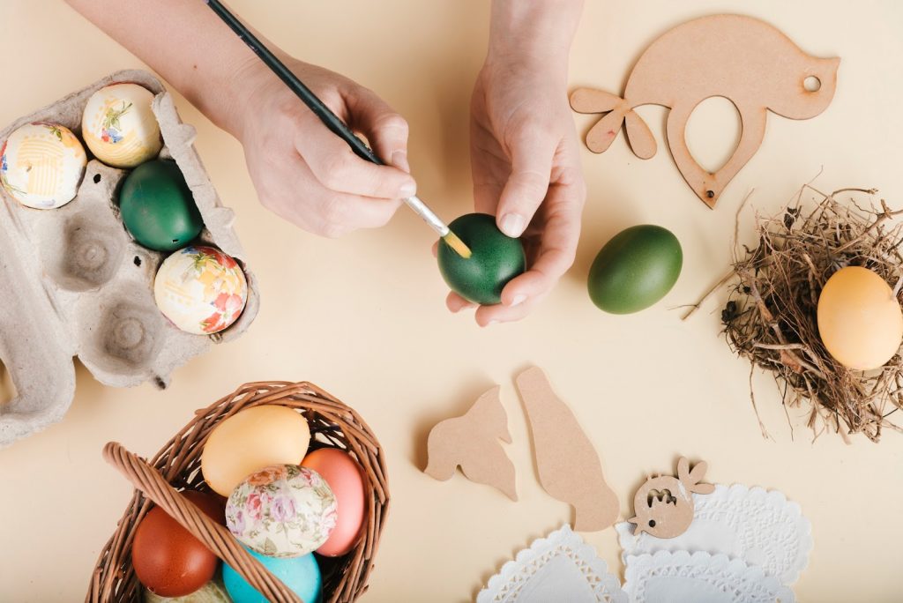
Question: Is the surface at (720, 275) farther from the camera than the pink egg at pixel (344, 495), or is it the other way around?
Answer: The surface at (720, 275), I'd say.

Question: What's the range from the camera to the pale yellow egg at pixel (253, 445) (cm)? Roughly is fine.
Answer: I'd estimate 41 cm.

Question: Guess how far the dark green egg at pixel (482, 259) is from the lens. In cm, please. Roughly is fine.
Answer: Roughly 42 cm from the viewpoint.

Question: Depth order question: does the surface at (779, 517) come after the floral decoupage egg at pixel (282, 511) going away from the camera? Answer yes or no.
Answer: Yes.

Question: Does the camera see the surface at (697, 336) from a shorter distance than the surface at (210, 205)? Answer yes or no.
Answer: No.

Question: What's the distance to the white lace doily at pixel (738, 531) from the camera position (cm)? Roughly is fine.
Answer: The white lace doily at pixel (738, 531) sits about 51 cm away.

Question: The plywood craft shape at pixel (705, 76) — depth (cm)? Roughly is fine.
Answer: It's 53 cm away.

